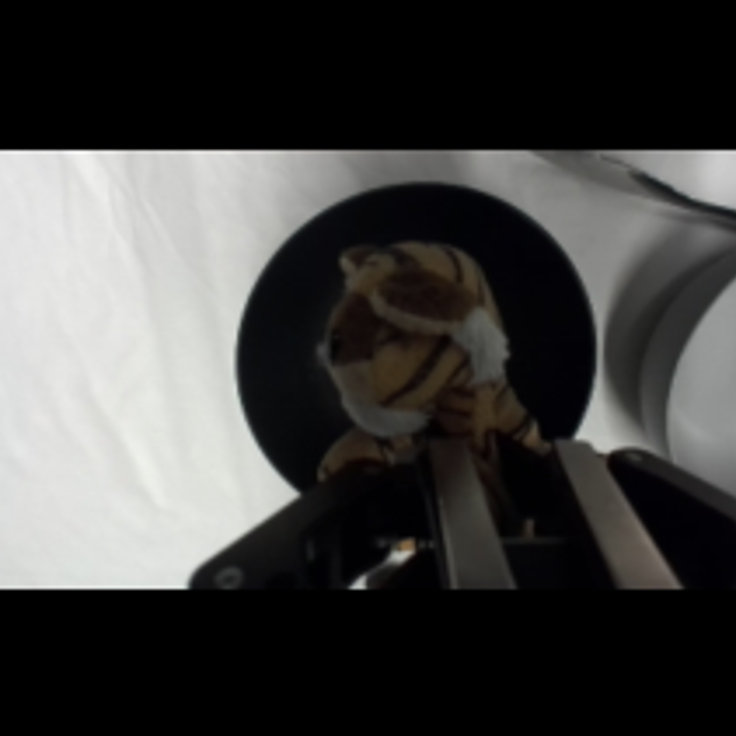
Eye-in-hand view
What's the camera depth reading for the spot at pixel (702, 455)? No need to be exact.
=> 266 millimeters
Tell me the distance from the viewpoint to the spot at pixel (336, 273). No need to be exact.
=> 235 millimeters
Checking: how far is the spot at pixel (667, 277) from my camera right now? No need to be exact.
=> 250 millimeters
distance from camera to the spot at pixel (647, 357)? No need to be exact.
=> 239 millimeters
